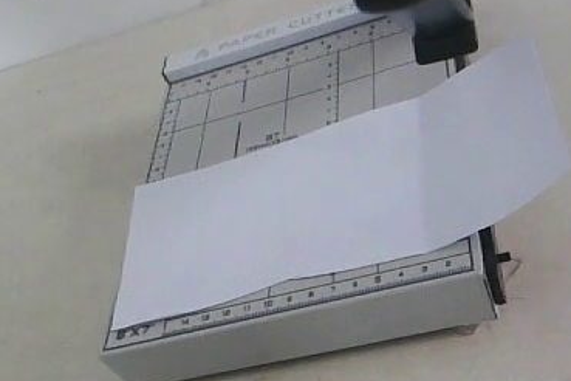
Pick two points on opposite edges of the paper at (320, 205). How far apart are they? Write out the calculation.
Real size ≈ 21.4 cm
Edge pixels: (121, 282), (554, 115)
Size in the image = √((554 - 121)² + (282 - 115)²) = 464 px
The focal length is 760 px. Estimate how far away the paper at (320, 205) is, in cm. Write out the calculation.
Distance = focal length × real size / size in the image = 760 × 21.4 / 464 = 35.1 cm
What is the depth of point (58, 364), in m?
0.408
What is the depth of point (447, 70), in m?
0.389
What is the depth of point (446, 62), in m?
0.393
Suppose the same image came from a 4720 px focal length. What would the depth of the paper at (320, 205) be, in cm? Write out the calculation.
Distance = focal length × real size / size in the image = 4720 × 21.4 / 464 = 217.7 cm
